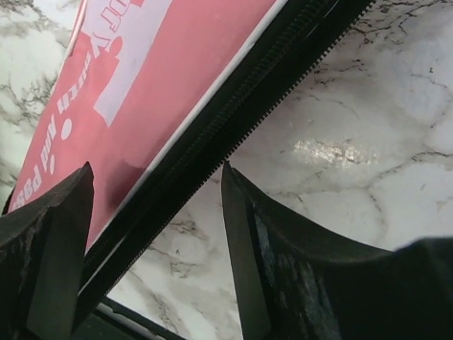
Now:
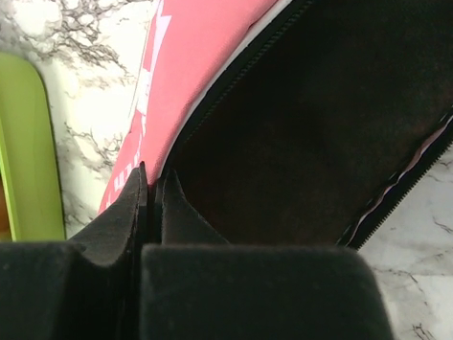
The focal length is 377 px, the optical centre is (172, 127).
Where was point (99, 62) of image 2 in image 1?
[14, 7]
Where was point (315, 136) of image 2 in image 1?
hidden
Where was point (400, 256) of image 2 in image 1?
[289, 177]
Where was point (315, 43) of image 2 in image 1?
out of view
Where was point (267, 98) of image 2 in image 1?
hidden
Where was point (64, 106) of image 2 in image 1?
out of view
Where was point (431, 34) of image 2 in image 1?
out of view
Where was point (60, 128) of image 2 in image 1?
out of view
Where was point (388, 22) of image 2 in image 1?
out of view
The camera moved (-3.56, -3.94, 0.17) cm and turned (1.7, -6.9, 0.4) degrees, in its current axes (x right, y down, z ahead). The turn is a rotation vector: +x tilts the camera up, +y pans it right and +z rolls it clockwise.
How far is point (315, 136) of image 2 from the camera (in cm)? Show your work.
Same point in image 1: hidden, so can't triangulate
Depth by eye ≈ 21.9 cm
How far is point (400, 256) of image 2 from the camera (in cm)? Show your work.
Same point in image 1: (289, 177)
Lens distortion: small
Corrected for the turn = (289, 177) rotated by (-1.7, 6.9, -0.4) degrees = (342, 190)
Shift in y = 190 - 256 = -66 px
Pixels from centre = 190 - 127 = 63 px
Depth = (focal length * move down - pixels from centre * move ahead) / shift = (377 * (-3.94) - 63 * 0.17) / (-66) = (-1485.38 - 10.71) / (-66) = -1496.09 / (-66) = 22.7 cm
